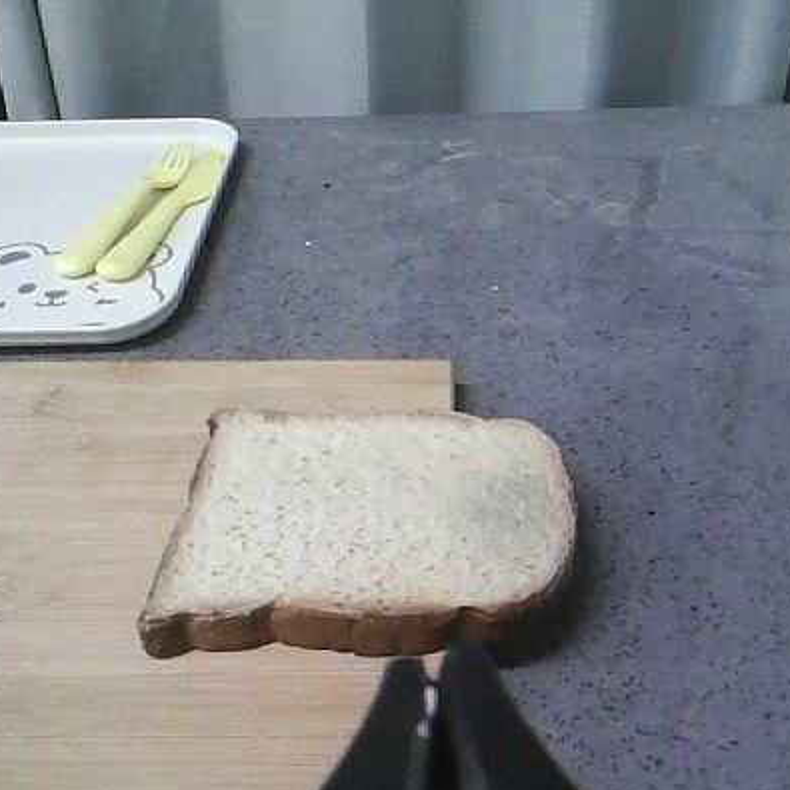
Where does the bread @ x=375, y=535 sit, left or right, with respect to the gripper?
left

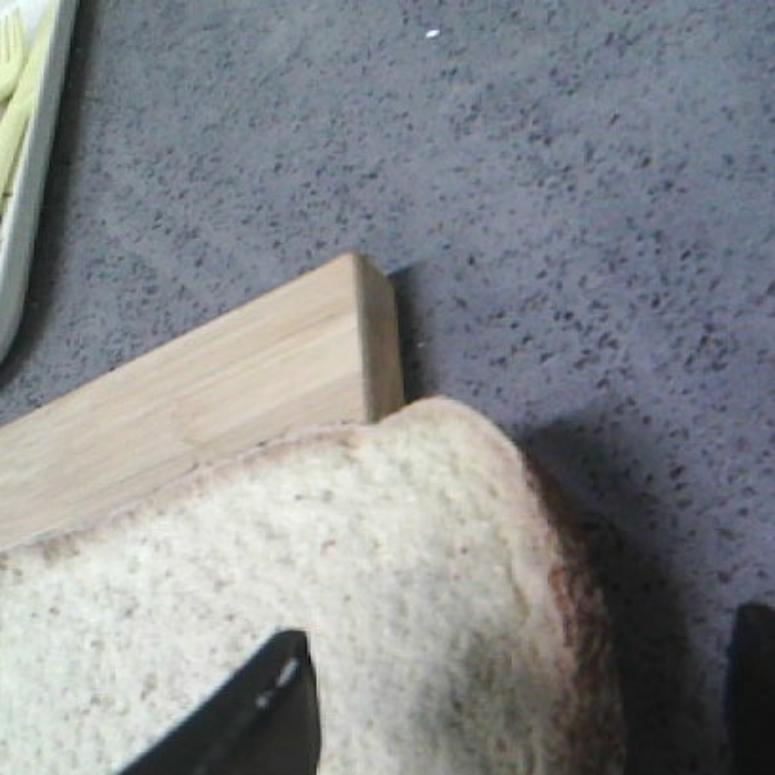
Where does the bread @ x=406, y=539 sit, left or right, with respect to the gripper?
left

